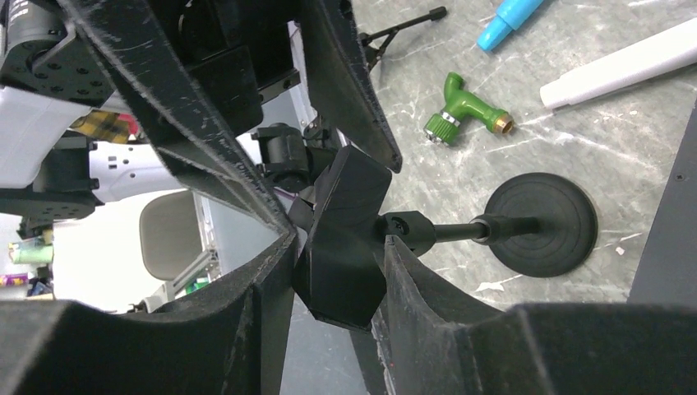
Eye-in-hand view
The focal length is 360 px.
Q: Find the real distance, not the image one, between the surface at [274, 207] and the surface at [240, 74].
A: 7.2 cm
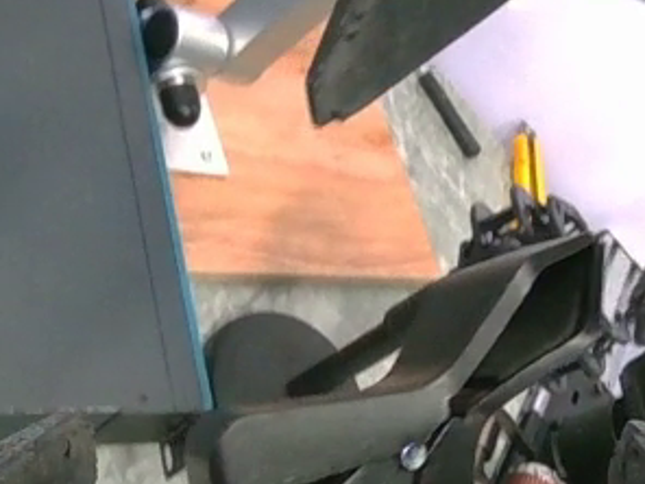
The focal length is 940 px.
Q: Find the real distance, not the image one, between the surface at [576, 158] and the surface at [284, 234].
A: 38.7 cm
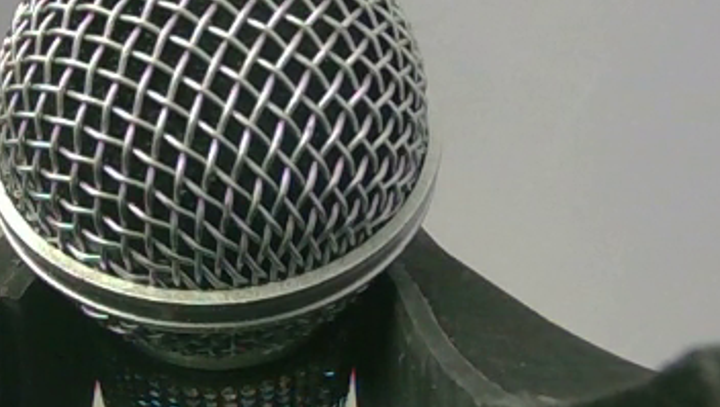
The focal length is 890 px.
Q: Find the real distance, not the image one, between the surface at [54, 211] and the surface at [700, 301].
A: 41.9 cm
